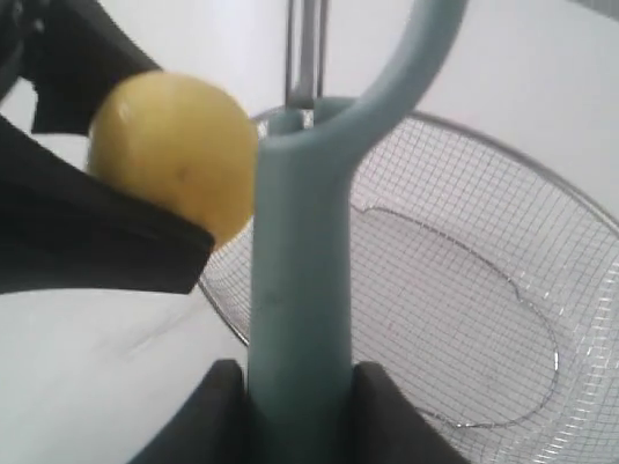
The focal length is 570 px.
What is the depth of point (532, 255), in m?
0.399
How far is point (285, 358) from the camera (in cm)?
10.0
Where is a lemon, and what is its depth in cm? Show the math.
Position in the image: (172, 144)
Edges: (151, 203), (217, 88)
Apparent size = √((217 − 151)² + (203 − 88)²) = 133 px
Physical size ≈ 3.5 cm
Distance = focal length × physical size / apparent size = 570 × 3.5 / 133 = 15.0 cm
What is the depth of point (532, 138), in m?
0.475
